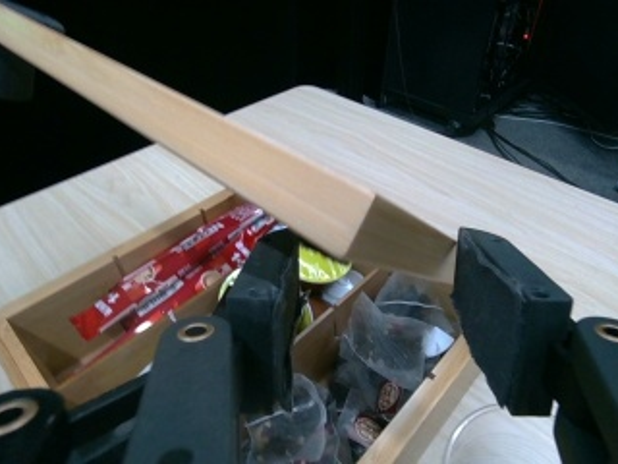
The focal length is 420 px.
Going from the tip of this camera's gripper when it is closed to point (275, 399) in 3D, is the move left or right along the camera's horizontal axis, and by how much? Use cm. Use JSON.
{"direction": "left", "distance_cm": 2.3}

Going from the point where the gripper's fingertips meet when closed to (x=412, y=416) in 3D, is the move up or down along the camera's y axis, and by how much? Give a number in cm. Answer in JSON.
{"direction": "down", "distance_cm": 8.3}

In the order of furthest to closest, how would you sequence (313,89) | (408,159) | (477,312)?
(313,89)
(408,159)
(477,312)

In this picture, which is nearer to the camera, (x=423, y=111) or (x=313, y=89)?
(x=313, y=89)

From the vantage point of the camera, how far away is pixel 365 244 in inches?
3.59

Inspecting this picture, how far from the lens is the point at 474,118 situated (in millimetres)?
1729

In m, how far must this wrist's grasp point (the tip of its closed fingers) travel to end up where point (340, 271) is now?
0.171

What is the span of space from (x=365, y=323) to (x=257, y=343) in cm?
18.0

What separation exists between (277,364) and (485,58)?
5.918 feet

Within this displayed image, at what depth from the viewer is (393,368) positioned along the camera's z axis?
23.0 centimetres

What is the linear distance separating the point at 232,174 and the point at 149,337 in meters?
0.177

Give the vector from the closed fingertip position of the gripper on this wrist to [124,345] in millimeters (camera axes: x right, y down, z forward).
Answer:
(-119, 56, 129)

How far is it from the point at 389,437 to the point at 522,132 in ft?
6.446

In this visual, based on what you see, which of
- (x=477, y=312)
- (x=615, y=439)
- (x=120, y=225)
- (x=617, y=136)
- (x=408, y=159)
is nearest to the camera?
(x=615, y=439)

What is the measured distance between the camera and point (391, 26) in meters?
1.711

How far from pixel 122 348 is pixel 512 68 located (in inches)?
85.10

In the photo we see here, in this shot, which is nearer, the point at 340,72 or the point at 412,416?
the point at 412,416

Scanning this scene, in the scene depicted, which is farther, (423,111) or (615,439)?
(423,111)

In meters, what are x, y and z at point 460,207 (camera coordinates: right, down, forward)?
(0.163, -0.026, 0.440)

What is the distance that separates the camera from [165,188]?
0.485m

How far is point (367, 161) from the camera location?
0.513 metres

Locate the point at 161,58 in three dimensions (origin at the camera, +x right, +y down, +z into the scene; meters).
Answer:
(-0.395, -0.466, 1.159)

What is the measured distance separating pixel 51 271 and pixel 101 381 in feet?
0.654

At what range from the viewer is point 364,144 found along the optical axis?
1.790ft

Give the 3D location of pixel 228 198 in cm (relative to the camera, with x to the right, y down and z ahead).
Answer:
(-6.3, -2.7, 34.1)

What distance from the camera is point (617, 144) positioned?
66.99 inches

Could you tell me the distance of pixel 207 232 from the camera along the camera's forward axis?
0.300m
